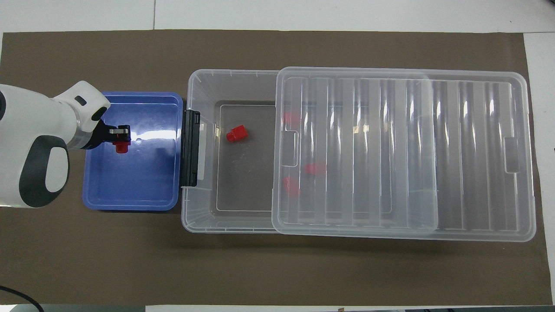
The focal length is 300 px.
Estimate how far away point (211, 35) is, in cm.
89.2
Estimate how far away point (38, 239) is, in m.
0.834
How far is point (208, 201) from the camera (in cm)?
84.1
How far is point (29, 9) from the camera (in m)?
0.920
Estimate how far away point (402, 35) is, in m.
0.893
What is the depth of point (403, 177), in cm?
66.9
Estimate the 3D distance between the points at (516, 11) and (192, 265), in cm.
122.9
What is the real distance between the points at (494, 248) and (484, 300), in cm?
14.4
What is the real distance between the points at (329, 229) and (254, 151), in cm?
31.9
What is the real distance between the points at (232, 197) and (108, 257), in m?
0.376
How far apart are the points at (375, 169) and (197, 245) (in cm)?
52.3
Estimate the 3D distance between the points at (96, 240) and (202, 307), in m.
0.349
